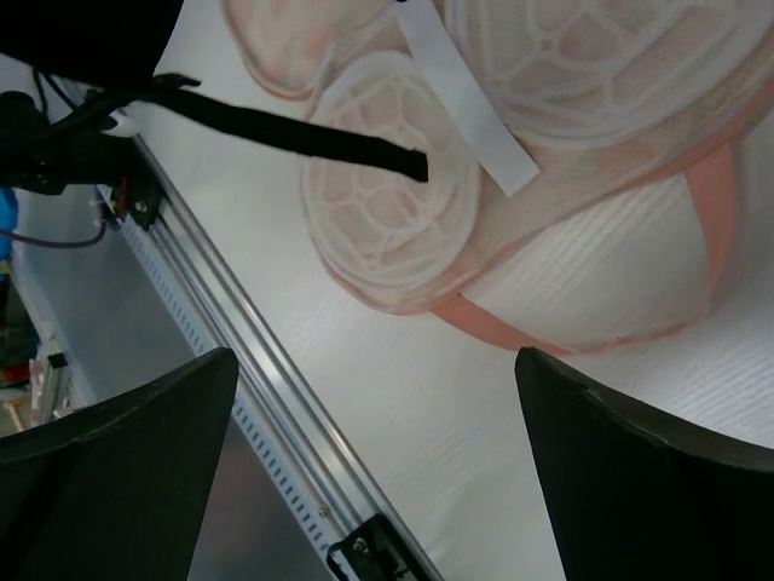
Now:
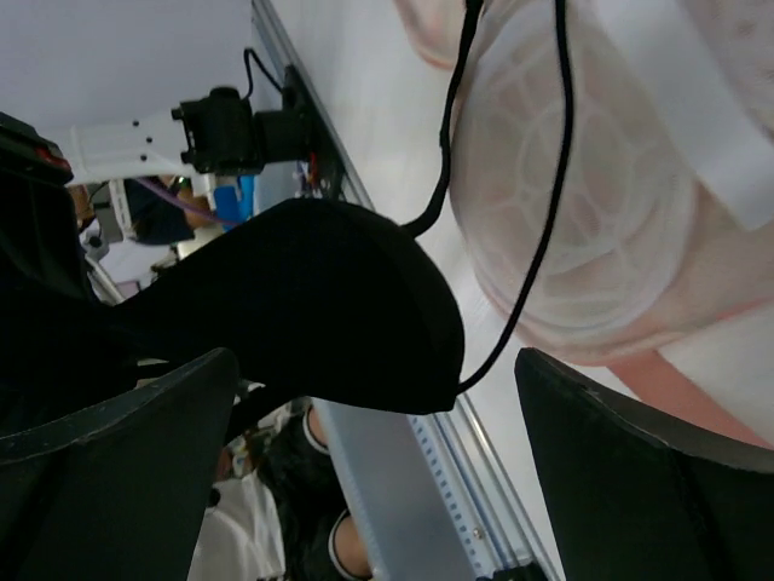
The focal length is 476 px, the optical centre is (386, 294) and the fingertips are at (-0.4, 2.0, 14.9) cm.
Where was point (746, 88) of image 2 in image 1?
[502, 113]
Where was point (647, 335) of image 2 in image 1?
[455, 278]
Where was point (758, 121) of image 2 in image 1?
[510, 130]
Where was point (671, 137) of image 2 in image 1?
[465, 140]
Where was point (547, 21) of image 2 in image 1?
[380, 67]
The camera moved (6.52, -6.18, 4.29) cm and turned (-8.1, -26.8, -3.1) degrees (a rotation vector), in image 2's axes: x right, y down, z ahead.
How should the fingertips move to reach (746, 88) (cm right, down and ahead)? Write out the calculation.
Match in image 1: (502, 113)
Lens distortion: small
Corrected for the turn = (502, 113) rotated by (8.1, 26.8, 3.1) degrees = (835, -23)
Disparity in y = -23 - 88 = -111 px
Pixels from centre = -23 - 294 = -317 px
Depth = (focal length * move down - pixels from centre * move ahead) / disparity = (476 * (-6.18) - (-317) * 4.29) / (-111) = (-2941.68 - (-1359.93)) / (-111) = -1581.75 / (-111) = 14.2 cm
Right of the camera: about 10.9 cm
Down from the camera: about -6.2 cm
From the fingertips = (right, down, depth) - fingertips = (10.9, -6.2, 14.2) - (-0.4, 2.0, 14.9) = (11.3, -8.2, -0.7) cm
Between the fingers? no
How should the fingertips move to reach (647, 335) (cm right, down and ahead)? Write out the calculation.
Match in image 1: (455, 278)
Lens distortion: small
Corrected for the turn = (455, 278) rotated by (8.1, 26.8, 3.1) degrees = (727, 210)
Disparity in y = 210 - 335 = -125 px
Pixels from centre = 210 - 294 = -84 px
Depth = (focal length * move down - pixels from centre * move ahead) / disparity = (476 * (-6.18) - (-84) * 4.29) / (-125) = (-2941.68 - (-360.36)) / (-125) = -2581.32 / (-125) = 20.7 cm
Right of the camera = (x - centre x) * depth / focal length = (647 - 386) * 20.7 / 476 = 11.4 cm
Down from the camera = (y - centre y) * depth / focal length = (335 - 294) * 20.7 / 476 = 1.8 cm
From the fingertips = (right, down, depth) - fingertips = (11.4, 1.8, 20.7) - (-0.4, 2.0, 14.9) = (11.8, -0.2, 5.8) cm
Between the fingers? no
